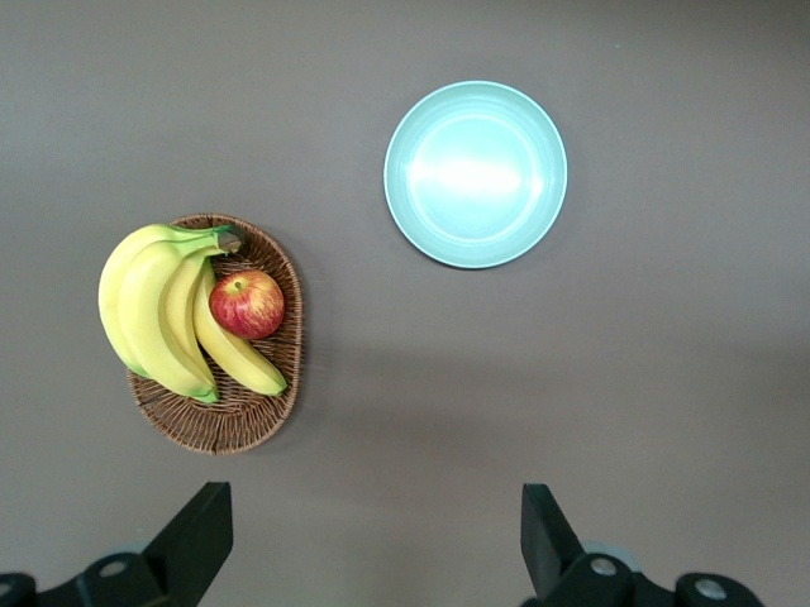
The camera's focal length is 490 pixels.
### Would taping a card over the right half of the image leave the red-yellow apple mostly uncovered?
Yes

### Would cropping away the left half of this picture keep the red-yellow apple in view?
No

